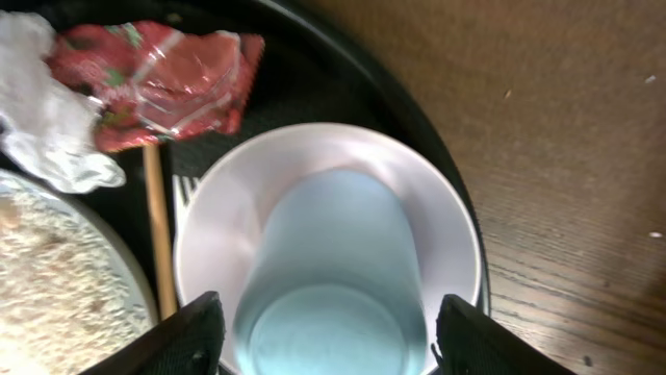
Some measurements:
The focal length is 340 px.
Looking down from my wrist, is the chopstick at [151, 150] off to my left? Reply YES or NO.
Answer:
YES
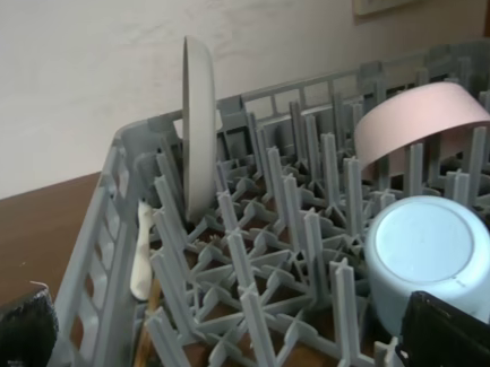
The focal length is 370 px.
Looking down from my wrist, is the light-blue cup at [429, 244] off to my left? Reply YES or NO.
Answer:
NO
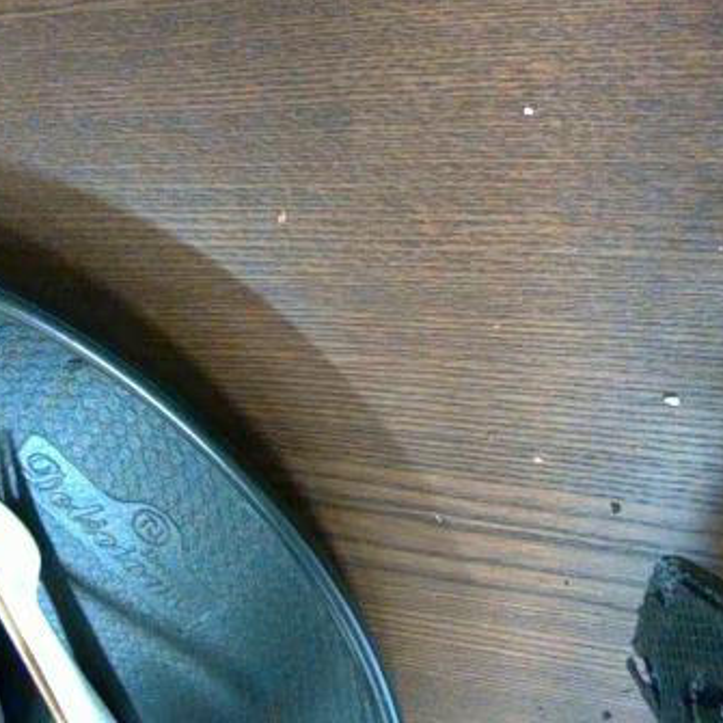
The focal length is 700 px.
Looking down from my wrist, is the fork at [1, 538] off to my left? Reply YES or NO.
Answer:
YES
